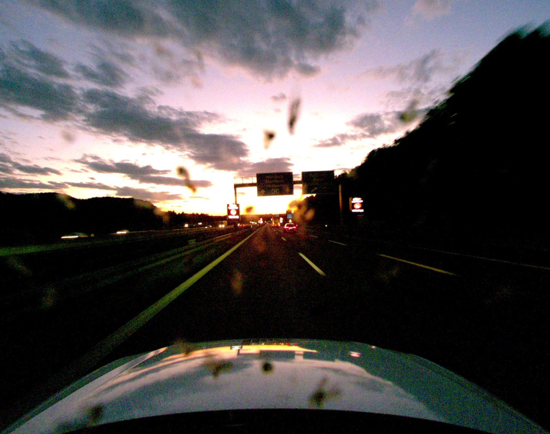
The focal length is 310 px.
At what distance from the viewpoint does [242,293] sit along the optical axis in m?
6.80

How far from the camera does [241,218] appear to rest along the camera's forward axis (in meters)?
42.9

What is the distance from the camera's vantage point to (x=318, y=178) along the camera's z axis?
46.9 m

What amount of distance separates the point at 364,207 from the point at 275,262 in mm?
33349

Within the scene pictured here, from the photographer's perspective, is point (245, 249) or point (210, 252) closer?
point (210, 252)

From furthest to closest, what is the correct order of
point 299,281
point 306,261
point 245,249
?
point 245,249 > point 306,261 > point 299,281

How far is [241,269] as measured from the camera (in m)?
10.2

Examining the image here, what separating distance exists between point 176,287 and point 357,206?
38.5 metres

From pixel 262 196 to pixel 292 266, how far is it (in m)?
36.3

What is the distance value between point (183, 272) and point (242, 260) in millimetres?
3484

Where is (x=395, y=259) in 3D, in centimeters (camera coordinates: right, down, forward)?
(486, 169, 1277)

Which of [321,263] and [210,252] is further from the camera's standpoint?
[210,252]

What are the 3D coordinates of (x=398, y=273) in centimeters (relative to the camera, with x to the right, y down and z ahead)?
(360, 163, 922)

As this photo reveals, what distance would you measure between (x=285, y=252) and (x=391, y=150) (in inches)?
1284

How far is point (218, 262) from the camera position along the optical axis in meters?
12.2

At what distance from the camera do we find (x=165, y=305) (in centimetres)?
580

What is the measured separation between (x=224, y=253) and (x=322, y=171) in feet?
110

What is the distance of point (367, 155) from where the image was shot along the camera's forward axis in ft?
176

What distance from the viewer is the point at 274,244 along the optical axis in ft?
75.8

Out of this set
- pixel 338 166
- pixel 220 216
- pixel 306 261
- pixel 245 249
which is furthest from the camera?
pixel 338 166

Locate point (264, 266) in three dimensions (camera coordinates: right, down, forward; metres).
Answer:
(-0.38, 1.73, 11.00)

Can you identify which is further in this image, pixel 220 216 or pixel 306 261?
pixel 220 216

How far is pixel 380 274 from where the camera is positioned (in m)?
9.14
